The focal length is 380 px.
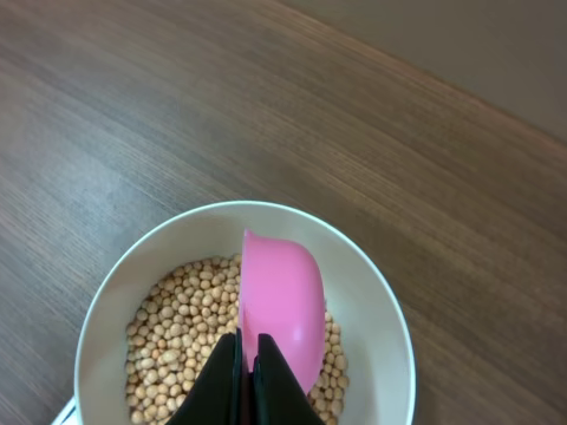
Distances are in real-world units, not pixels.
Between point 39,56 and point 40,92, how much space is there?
5.2cm

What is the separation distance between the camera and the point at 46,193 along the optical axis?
0.322 m

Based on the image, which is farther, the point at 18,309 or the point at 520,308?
the point at 520,308

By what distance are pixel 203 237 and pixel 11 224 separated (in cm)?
19.7

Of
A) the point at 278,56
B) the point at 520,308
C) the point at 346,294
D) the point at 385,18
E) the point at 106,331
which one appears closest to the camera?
the point at 106,331

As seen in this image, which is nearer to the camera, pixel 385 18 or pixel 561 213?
pixel 561 213

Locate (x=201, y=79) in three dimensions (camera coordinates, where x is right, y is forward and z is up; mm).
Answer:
(-85, 388, 137)

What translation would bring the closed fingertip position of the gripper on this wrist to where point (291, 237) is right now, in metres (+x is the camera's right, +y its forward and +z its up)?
(0.013, 0.143, 0.019)

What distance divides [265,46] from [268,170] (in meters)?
0.155

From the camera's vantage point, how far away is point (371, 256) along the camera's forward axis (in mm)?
327

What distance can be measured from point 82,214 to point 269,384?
30.5 cm

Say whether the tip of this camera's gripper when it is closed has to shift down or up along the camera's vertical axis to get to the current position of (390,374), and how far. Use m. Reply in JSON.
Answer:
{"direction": "down", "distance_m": 0.050}

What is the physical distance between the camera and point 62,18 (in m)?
0.409

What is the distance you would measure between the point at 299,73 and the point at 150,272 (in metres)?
0.270

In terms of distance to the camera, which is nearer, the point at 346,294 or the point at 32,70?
the point at 346,294

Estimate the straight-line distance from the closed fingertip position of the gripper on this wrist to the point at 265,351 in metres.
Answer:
0.015

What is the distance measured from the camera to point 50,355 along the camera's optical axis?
0.270m

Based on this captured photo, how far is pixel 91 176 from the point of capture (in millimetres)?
332

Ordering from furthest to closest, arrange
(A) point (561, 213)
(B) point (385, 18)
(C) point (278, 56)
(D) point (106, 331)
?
(B) point (385, 18) > (C) point (278, 56) > (A) point (561, 213) > (D) point (106, 331)

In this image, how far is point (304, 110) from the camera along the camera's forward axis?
0.383 metres

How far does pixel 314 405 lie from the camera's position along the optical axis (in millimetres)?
230

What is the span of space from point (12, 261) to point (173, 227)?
181mm

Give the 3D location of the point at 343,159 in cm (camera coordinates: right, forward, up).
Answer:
(5.4, 36.3, 4.9)

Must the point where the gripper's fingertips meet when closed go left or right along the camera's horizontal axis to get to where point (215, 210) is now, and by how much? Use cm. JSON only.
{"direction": "left", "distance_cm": 3.1}

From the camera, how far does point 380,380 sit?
8.35 inches

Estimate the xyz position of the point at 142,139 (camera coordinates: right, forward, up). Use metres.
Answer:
(-0.134, 0.353, 0.069)

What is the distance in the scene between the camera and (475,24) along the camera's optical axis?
17.81 inches
